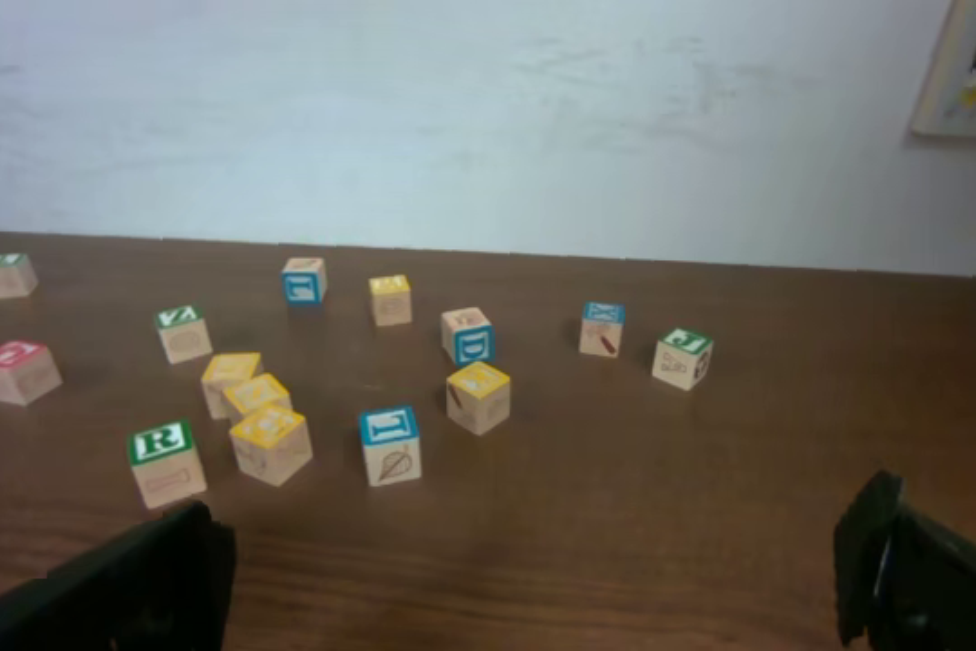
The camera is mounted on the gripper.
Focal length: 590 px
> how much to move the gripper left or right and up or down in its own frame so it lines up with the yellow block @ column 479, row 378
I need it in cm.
left: 1.7, then down: 11.6
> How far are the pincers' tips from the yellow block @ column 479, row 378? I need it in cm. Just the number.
28.0
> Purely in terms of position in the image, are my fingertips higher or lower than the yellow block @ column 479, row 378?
lower
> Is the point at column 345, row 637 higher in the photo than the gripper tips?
no
